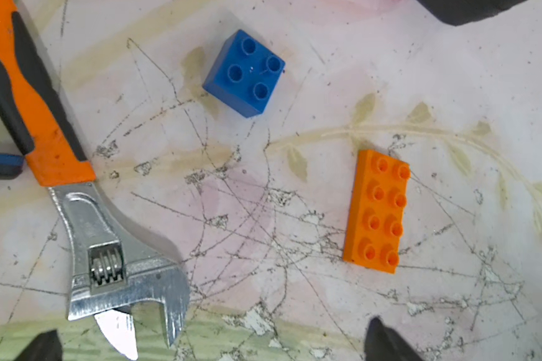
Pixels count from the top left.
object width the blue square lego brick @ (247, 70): 33 mm.
